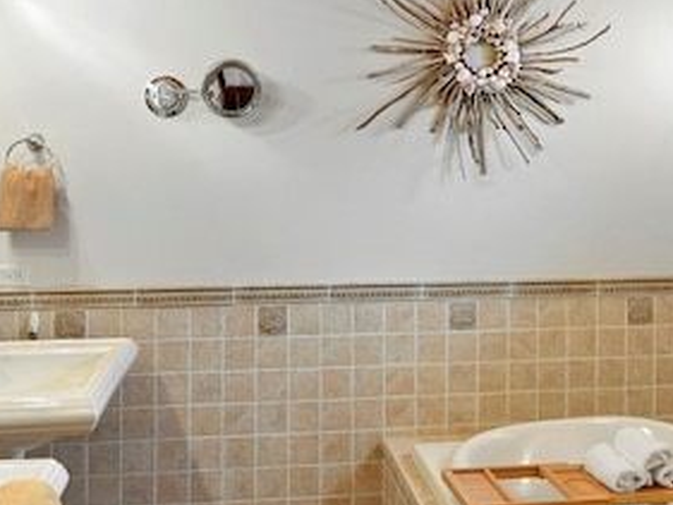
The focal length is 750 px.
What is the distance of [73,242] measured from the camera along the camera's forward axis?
8.10 ft

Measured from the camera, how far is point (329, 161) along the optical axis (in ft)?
8.36

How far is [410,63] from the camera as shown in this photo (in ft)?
8.40

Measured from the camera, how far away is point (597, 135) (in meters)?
2.67

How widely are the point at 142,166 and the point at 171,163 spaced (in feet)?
0.31

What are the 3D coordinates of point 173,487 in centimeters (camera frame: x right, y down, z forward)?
(-55, 79, 255)

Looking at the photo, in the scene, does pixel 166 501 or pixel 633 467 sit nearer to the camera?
pixel 633 467

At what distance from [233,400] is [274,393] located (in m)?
0.14

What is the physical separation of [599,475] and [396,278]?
3.04ft

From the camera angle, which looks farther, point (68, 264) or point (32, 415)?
point (68, 264)

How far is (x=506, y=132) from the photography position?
2.62m

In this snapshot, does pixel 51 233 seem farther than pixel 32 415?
Yes

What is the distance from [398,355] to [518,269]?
53cm

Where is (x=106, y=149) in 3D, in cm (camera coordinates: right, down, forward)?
(-76, -34, 246)

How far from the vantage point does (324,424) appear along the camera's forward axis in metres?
2.60

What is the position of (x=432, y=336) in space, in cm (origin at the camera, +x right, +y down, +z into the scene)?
(34, 29, 263)

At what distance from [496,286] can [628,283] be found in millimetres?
497

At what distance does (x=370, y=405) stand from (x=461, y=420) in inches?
13.2

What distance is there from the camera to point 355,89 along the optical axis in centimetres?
254

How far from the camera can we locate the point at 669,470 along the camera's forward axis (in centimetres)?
200

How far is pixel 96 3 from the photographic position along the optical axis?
243cm
